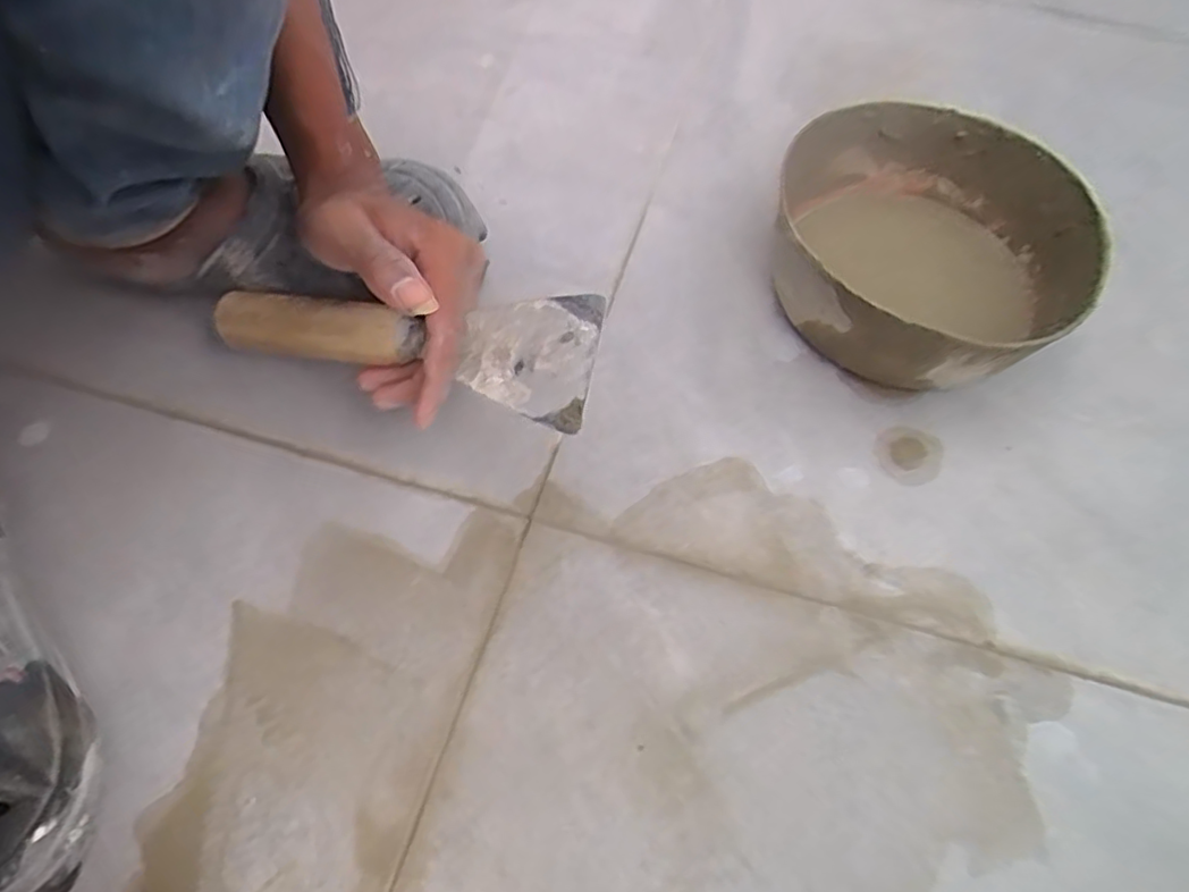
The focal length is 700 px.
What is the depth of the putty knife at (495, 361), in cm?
36.5
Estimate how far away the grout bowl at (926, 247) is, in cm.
42.5
